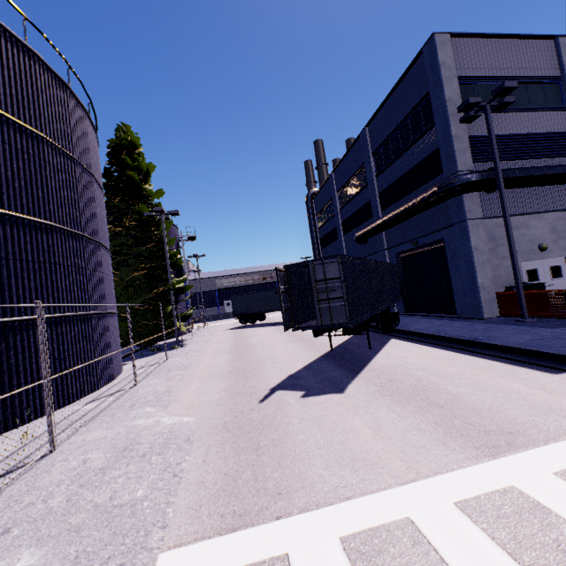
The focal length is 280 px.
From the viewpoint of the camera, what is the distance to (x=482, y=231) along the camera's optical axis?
47.4ft

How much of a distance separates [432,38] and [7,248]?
2091cm

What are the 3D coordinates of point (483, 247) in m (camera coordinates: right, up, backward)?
(10.17, 1.82, -14.38)

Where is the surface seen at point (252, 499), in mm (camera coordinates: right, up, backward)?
(-412, -2919, -3820)

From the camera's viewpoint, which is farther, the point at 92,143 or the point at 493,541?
the point at 92,143

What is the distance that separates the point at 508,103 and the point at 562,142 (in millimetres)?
6247

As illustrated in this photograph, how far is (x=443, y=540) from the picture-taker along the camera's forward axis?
9.30ft

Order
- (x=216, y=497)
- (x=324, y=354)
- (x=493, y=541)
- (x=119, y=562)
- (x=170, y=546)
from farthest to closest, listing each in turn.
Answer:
1. (x=324, y=354)
2. (x=216, y=497)
3. (x=170, y=546)
4. (x=119, y=562)
5. (x=493, y=541)

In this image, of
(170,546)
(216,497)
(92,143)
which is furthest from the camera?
(92,143)

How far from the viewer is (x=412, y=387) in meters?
6.94

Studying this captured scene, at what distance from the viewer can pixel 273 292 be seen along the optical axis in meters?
29.6

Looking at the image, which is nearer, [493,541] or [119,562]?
[493,541]

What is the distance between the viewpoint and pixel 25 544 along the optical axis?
342 cm

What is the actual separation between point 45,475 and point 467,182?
17.3 meters

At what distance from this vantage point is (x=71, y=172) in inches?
431

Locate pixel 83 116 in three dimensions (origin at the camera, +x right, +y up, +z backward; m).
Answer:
(-8.87, 7.41, -12.59)

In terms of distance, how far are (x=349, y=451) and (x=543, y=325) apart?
1113cm

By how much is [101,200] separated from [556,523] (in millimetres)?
17116

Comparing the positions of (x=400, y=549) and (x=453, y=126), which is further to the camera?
(x=453, y=126)

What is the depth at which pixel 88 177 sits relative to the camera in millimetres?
12312

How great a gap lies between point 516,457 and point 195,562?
14.1 ft

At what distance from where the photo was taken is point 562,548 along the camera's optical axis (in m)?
2.60

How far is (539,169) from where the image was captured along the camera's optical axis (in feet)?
45.2
